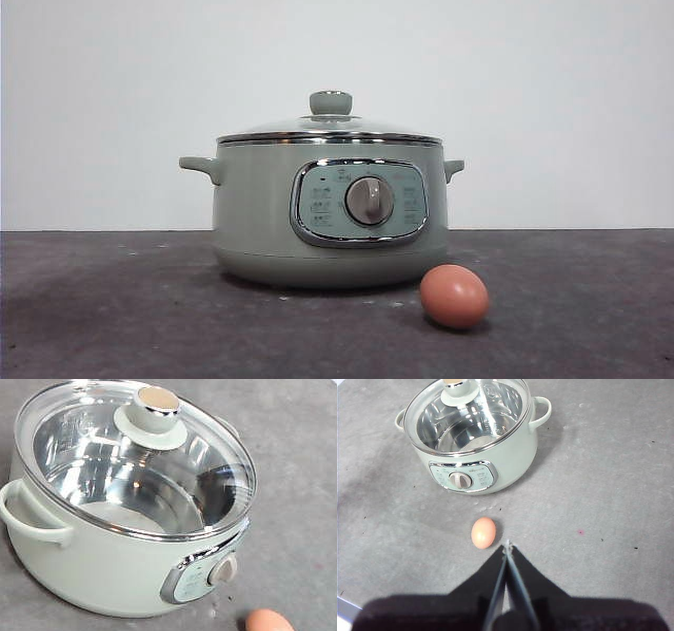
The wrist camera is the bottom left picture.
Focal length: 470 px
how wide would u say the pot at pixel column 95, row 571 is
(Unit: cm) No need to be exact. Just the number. 22
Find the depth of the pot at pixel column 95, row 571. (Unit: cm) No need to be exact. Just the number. 41
